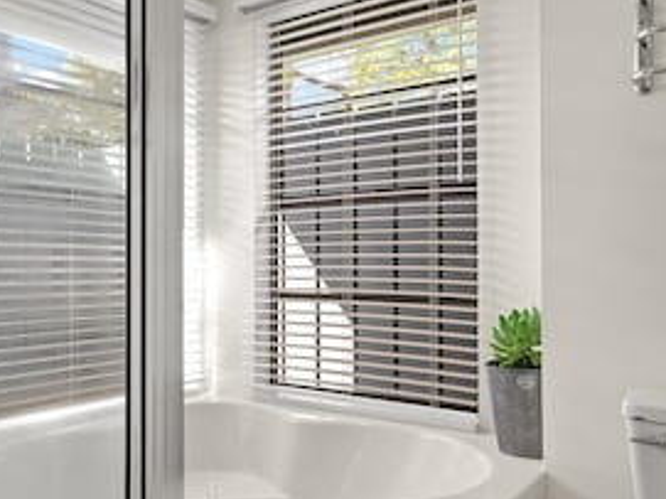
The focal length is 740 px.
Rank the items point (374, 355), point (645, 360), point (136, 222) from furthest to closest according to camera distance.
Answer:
point (374, 355), point (645, 360), point (136, 222)

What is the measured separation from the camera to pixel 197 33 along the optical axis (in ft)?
10.5

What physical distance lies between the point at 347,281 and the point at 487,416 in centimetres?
72

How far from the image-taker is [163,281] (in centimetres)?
97

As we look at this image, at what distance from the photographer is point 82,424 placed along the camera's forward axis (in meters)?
0.87

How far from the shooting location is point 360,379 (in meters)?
2.84

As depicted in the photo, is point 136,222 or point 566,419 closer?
point 136,222

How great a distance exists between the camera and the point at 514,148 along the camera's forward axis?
8.40ft

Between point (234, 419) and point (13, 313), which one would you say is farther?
point (234, 419)

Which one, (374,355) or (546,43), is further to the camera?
(374,355)

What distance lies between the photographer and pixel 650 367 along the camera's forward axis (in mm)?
2011

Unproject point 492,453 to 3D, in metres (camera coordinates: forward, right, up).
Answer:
(2.29, 0.47, -0.62)

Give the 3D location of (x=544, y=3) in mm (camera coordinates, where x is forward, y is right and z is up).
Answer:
(2210, 573, 685)

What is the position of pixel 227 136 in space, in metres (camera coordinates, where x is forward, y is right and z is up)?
(3.18, -0.47, 0.49)

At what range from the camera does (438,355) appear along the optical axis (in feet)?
8.85

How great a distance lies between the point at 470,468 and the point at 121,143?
1.66 metres

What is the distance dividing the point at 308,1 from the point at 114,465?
95.2 inches

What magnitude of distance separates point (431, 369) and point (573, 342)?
652 mm

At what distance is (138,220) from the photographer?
3.08 feet

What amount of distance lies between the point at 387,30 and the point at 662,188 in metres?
1.22

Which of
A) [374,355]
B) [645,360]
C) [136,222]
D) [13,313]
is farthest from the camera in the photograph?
[374,355]

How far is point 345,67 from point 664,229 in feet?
4.48

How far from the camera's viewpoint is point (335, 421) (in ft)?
8.64
